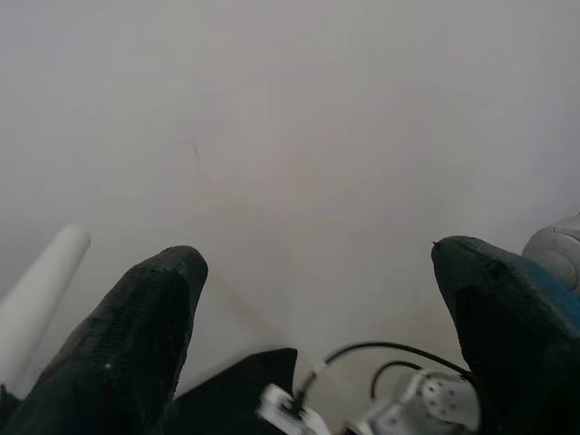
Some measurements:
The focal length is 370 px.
In this image, the depth of the spot at pixel (510, 324) is roughly 6.7 cm.
In this image, the depth of the spot at pixel (187, 164) is roughly 45.3 cm.
In this image, the depth of the spot at pixel (493, 275) is roughly 7.3 cm.
In this image, the depth of the spot at pixel (256, 38) is roughly 38.9 cm.
In this image, the depth of the spot at pixel (541, 308) is roughly 6.2 cm.
In this image, the depth of the spot at pixel (551, 253) is roughly 32.0 cm.
The distance from the spot at pixel (187, 164) to the spot at pixel (510, 324) is 43.5 cm.
